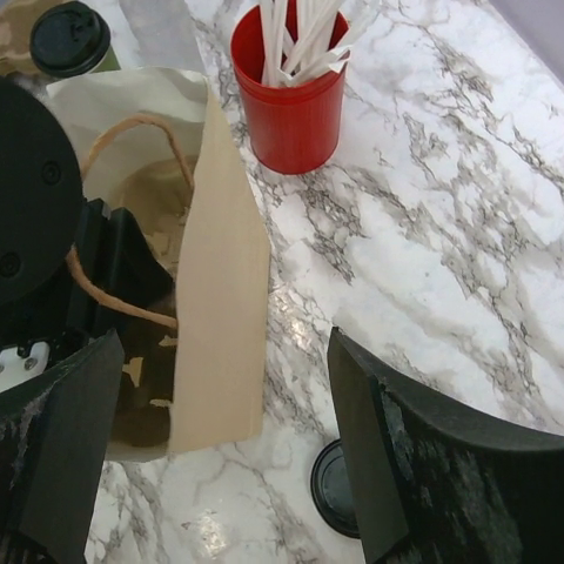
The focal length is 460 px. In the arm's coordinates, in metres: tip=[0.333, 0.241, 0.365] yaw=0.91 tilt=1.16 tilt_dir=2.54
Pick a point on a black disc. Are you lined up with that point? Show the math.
Black disc: pixel (329, 482)
Where the gripper would land if lowered vertically: (278, 397)
Error right in the picture ≈ 0.047 m
Error up in the picture ≈ -0.082 m
Picture right, in the arm's axes = (cos(yaw), sin(yaw)) = (cos(0.91), sin(0.91)) = (0.614, 0.790)
Picture up, in the arm's axes = (-sin(yaw), cos(yaw)) = (-0.790, 0.614)
Move = error right × picture right + error up × picture up = 0.047 × (0.614, 0.790) + (-0.082) × (-0.790, 0.614) = (0.094, -0.013) m
Goal = tip + move = (0.333, 0.241) + (0.094, -0.013) = (0.427, 0.228) m
Length of the move = √(0.094² + (-0.013)²) = 0.095 m
Lined up (within 0.02 m)? 0.095 ≥ 0.02, so no
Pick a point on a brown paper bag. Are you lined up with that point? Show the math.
Brown paper bag: pixel (222, 249)
Where the gripper would land if lowered vertically: (278, 397)
Error right in the picture ≈ -0.024 m
Error up in the picture ≈ 0.084 m
Picture right, in the arm's axes = (cos(yaw), sin(yaw)) = (cos(0.91), sin(0.91)) = (0.614, 0.790)
Picture up, in the arm's axes = (-sin(yaw), cos(yaw)) = (-0.790, 0.614)
Move = error right × picture right + error up × picture up = -0.024 × (0.614, 0.790) + 0.084 × (-0.790, 0.614) = (-0.081, 0.033) m
Goal = tip + move = (0.333, 0.241) + (-0.081, 0.033) = (0.252, 0.274) m
Length of the move = √((-0.081)² + 0.033²) = 0.087 m
Lined up (within 0.02 m)? 0.087 ≥ 0.02, so no
